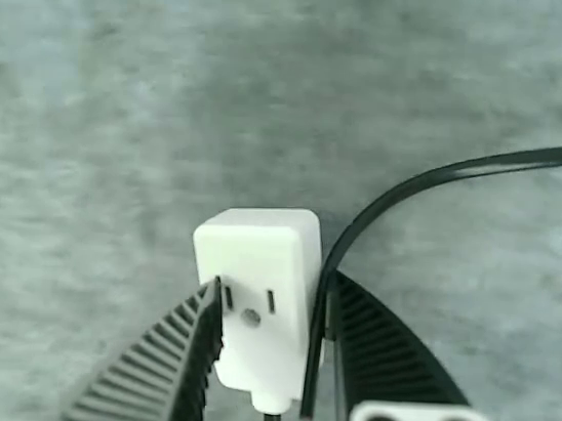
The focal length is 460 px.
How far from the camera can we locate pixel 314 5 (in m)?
0.112

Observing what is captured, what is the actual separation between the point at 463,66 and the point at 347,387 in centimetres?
8.5

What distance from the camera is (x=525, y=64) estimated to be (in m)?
0.121

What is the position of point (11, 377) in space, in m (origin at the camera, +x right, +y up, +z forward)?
(-0.077, -0.048, 0.131)

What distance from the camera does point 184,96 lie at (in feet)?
0.376

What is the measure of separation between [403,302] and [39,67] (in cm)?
11.5

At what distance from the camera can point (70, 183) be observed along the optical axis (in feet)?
0.386

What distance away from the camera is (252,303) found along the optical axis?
0.382ft

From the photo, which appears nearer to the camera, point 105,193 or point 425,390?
point 425,390

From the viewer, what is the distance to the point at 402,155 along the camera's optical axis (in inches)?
4.89

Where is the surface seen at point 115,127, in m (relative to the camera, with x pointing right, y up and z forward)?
(-0.041, 0.021, 0.115)

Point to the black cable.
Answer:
(436, 179)

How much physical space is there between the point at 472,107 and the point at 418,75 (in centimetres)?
1.7

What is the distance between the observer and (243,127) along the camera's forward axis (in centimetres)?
11.8

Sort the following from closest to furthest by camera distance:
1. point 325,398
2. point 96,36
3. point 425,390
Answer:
point 425,390, point 96,36, point 325,398

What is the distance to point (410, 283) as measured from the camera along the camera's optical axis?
135 mm

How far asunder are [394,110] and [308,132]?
0.076 ft

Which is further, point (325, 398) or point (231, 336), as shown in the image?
point (325, 398)
